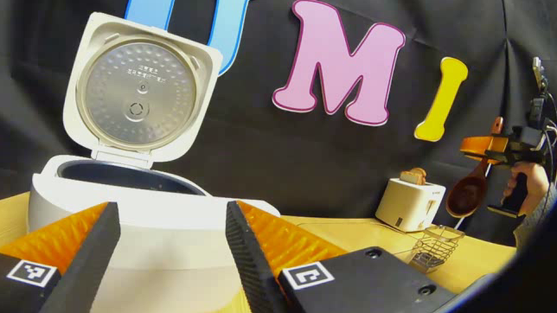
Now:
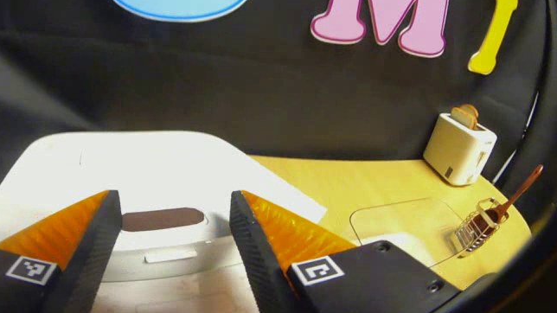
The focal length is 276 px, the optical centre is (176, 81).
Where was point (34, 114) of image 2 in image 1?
[31, 140]
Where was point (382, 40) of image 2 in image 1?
[331, 110]
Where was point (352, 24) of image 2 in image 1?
[306, 97]
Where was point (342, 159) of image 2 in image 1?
[296, 214]
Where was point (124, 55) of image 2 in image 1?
hidden
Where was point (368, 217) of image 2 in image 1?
hidden
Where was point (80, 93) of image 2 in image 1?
hidden
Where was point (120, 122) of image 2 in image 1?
hidden
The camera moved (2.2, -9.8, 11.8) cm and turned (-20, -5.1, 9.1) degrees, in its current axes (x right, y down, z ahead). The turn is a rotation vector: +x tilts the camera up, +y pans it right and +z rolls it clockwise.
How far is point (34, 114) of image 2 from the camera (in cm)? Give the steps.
Same point in image 1: (31, 140)
Lens distortion: too large to triangulate
Estimated depth ≈ 61.6 cm
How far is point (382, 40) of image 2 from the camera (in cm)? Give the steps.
Same point in image 1: (331, 110)
Lens distortion: too large to triangulate
Estimated depth ≈ 43.0 cm
